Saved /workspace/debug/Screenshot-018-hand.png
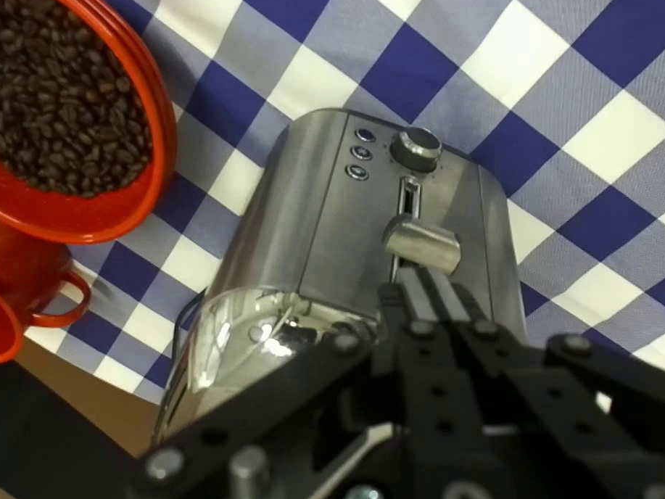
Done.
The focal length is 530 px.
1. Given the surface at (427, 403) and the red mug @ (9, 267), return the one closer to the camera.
surface at (427, 403)
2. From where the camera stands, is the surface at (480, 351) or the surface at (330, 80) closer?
surface at (480, 351)
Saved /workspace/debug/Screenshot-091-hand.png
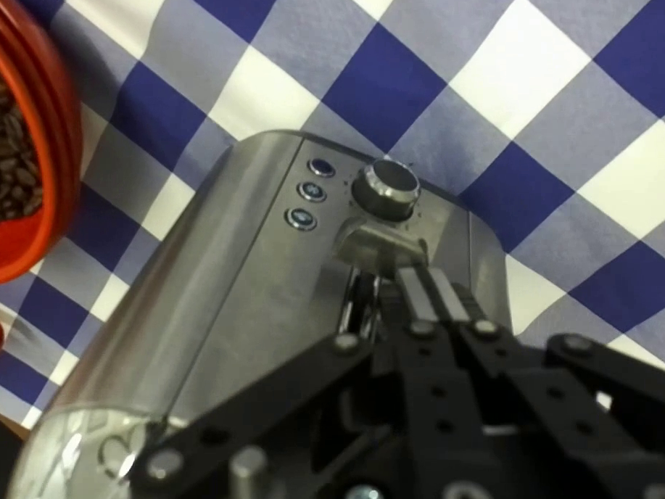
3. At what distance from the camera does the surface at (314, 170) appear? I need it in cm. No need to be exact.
22
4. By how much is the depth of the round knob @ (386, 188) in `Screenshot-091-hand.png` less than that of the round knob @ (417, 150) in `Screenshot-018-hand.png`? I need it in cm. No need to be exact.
8
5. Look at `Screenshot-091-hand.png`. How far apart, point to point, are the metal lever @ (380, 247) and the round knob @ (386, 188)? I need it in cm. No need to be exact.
4
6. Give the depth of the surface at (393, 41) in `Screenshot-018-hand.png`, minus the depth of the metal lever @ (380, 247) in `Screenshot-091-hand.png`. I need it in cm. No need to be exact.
13
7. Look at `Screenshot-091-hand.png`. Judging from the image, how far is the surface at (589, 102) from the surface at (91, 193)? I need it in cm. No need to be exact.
27
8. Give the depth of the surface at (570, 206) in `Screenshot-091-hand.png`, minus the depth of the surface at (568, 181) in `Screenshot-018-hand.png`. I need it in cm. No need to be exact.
-8
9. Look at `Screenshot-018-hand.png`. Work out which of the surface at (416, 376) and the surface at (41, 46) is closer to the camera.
surface at (416, 376)
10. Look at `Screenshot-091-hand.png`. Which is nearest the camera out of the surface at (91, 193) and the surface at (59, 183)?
surface at (59, 183)
